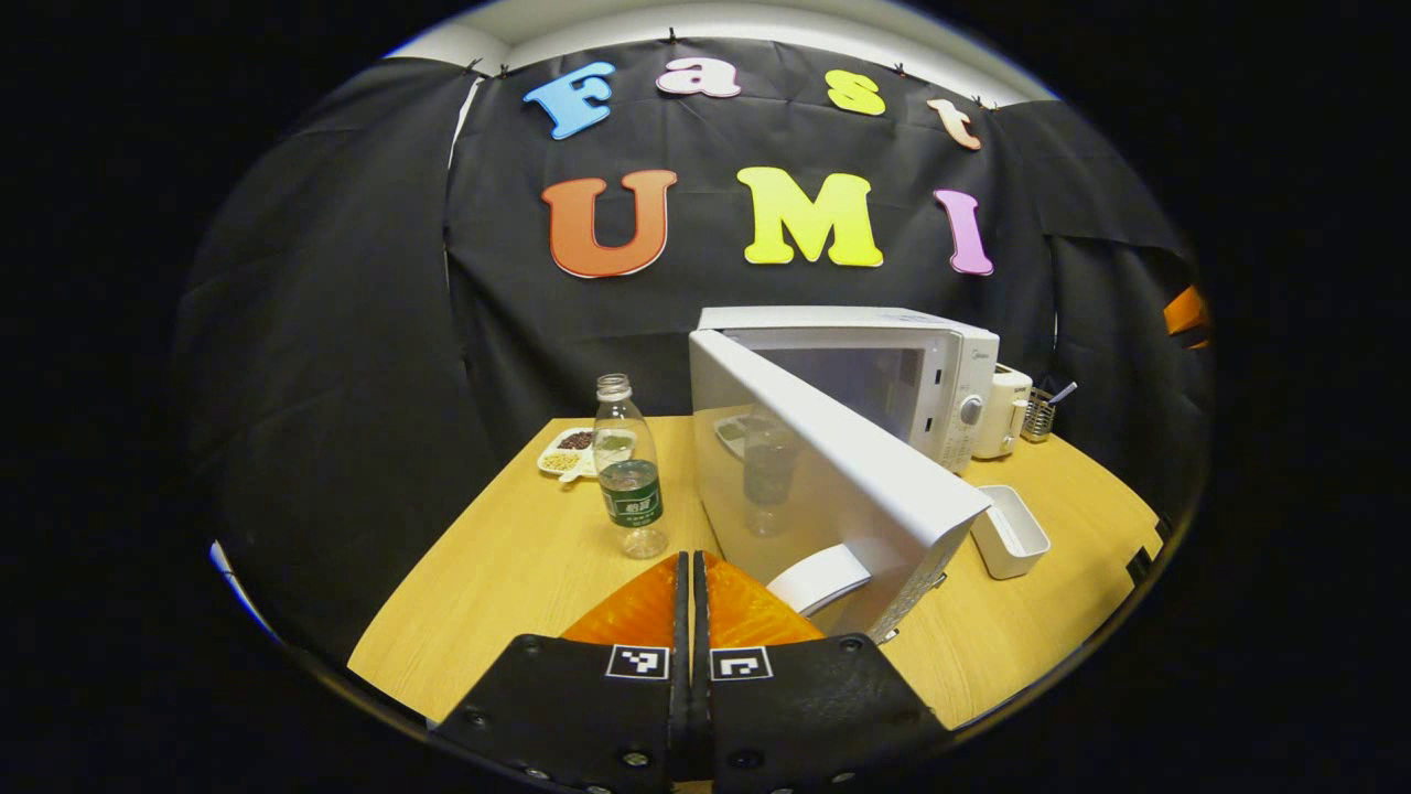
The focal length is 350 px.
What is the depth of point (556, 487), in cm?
45.3
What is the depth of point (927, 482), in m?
0.097
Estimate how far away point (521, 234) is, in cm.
61.6
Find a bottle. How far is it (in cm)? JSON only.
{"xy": [624, 450], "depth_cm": 29.2}
